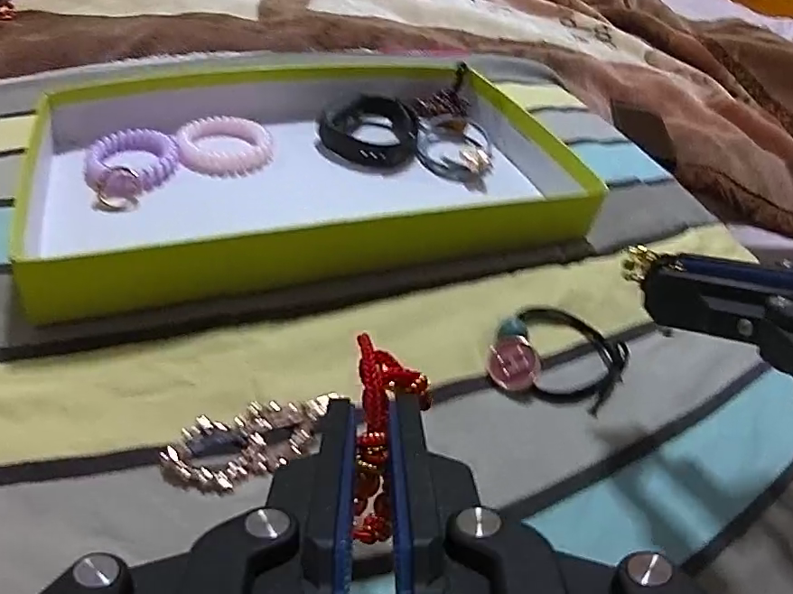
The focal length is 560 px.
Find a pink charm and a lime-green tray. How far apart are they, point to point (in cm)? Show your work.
Pink charm: pixel (514, 365), depth ~ 20.5 cm
Lime-green tray: pixel (93, 283), depth ~ 18.4 cm
Difference in the image plane ~ 15.8 cm
Depth difference = 20.5 - 18.4 = 2.1 cm
Straight-line distance = sqrt(difference in the image plane**2 + depth difference**2) = sqrt(15.8**2 + 2.1**2) = 15.9 cm
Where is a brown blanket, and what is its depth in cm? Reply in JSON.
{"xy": [775, 132], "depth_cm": 64.9}
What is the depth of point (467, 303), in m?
0.234
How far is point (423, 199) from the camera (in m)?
0.286
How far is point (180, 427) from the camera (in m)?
0.171
